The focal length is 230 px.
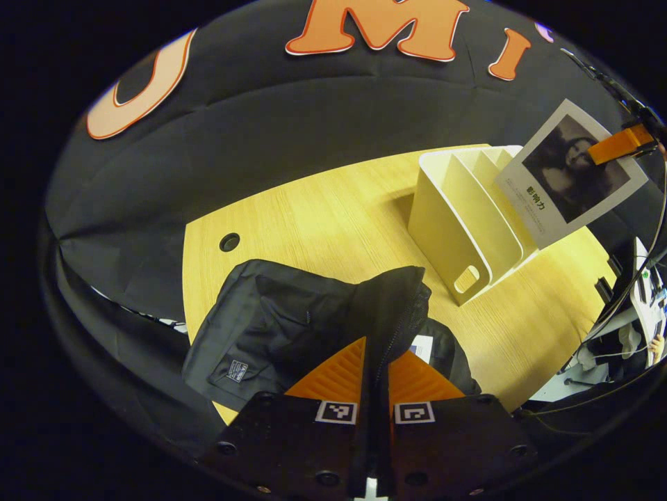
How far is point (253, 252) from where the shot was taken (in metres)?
0.478

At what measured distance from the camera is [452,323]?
33.0 cm

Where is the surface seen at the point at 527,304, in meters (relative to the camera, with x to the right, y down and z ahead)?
(0.395, 0.127, 0.316)

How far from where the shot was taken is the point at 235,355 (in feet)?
0.962

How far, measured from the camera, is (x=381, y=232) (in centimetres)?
46.5

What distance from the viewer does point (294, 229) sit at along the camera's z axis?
1.638ft

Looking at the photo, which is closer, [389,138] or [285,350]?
[285,350]

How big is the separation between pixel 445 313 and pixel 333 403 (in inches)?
13.69

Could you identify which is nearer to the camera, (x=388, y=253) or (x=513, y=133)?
(x=388, y=253)

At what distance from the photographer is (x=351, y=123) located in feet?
1.461

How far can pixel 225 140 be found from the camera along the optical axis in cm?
38.2

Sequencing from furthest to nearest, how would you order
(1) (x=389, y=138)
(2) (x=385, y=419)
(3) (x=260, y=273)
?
(1) (x=389, y=138) → (3) (x=260, y=273) → (2) (x=385, y=419)

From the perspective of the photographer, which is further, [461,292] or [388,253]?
[388,253]

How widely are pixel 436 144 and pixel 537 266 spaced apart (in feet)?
1.682

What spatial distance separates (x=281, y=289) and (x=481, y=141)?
2.806 ft

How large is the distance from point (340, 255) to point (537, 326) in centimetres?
45.6

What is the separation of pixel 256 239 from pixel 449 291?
1.427 ft

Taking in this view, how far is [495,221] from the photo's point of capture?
0.907 ft

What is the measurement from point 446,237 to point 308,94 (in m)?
0.409

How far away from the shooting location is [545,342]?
25.9 cm

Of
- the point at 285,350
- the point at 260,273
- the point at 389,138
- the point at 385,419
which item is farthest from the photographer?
the point at 389,138

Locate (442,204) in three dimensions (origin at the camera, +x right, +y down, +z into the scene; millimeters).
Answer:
(159, -80, 296)

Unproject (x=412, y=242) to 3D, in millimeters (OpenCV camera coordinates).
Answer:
(164, -20, 442)
